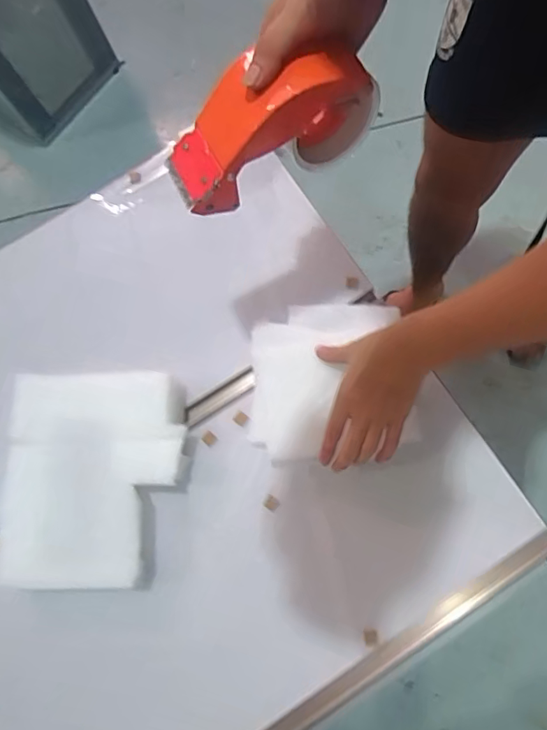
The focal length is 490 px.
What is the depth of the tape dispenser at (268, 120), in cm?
39.2
